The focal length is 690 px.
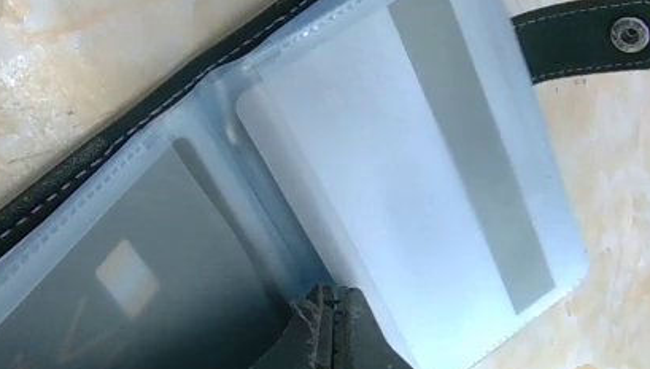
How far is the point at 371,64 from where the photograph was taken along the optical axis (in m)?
0.14

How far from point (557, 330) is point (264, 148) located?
145mm

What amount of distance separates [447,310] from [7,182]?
3.71 inches

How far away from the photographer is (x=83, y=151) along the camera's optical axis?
0.379 ft

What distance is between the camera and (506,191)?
15.7 centimetres

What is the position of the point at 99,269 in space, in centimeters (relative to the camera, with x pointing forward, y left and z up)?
(10.5, 3.5, -1.3)

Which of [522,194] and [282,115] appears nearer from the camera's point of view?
[282,115]

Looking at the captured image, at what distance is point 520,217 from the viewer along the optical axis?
0.525 feet

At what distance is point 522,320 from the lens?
16.6 centimetres

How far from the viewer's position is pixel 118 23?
0.399ft

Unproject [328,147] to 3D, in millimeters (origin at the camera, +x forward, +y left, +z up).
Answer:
(133, -1, 7)

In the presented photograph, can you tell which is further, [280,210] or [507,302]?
[507,302]

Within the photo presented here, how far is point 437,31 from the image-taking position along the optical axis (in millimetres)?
142

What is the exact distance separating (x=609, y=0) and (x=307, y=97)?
0.10 meters

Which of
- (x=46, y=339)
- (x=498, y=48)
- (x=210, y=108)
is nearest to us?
(x=46, y=339)

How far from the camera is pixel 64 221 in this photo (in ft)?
0.34

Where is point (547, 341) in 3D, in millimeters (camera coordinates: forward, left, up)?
(224, -74, -52)

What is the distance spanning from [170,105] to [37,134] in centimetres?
2.3

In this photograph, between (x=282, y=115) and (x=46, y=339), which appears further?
(x=282, y=115)

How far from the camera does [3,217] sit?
4.19 inches

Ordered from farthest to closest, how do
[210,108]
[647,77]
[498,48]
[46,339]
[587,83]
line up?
1. [647,77]
2. [587,83]
3. [498,48]
4. [210,108]
5. [46,339]

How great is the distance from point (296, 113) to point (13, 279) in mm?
57

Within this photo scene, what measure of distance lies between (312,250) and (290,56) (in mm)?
38
